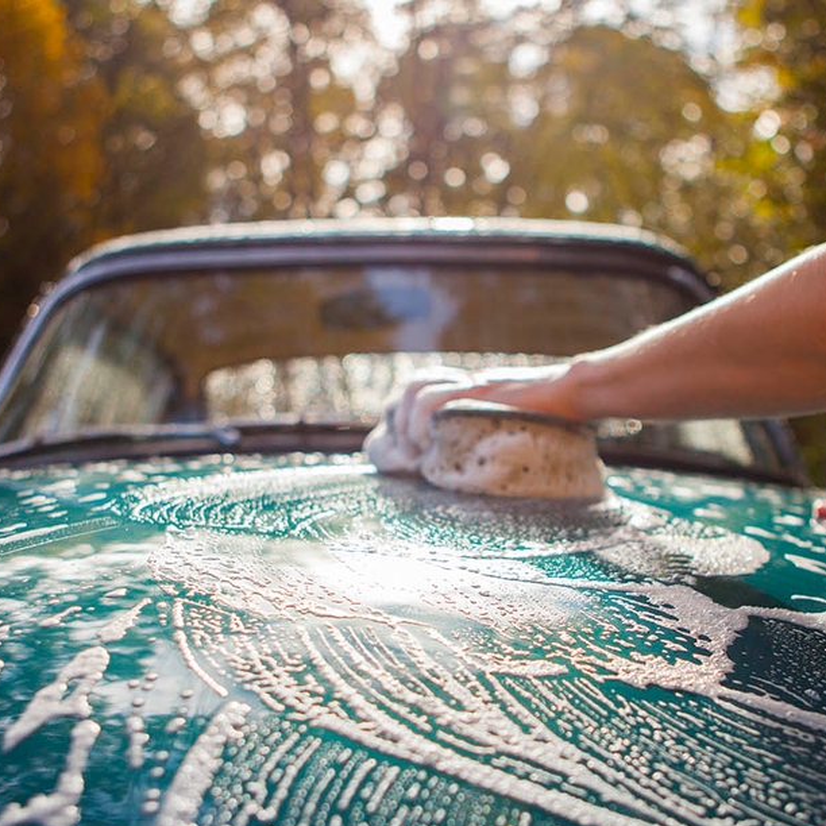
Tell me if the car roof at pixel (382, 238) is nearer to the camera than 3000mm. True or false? true
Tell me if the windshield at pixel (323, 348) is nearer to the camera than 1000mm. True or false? false
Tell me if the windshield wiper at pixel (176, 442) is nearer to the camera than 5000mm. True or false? true
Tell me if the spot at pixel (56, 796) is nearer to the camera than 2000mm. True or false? true
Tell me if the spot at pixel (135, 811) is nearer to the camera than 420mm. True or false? false
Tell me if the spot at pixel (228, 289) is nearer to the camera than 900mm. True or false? false
